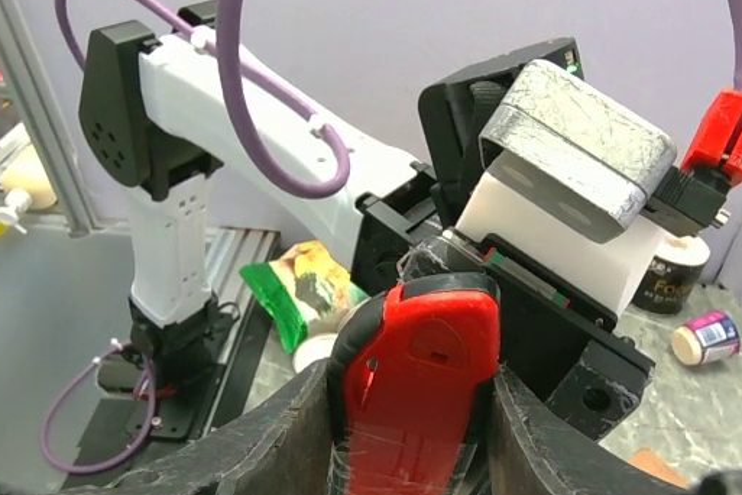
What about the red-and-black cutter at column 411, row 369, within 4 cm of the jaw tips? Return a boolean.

True

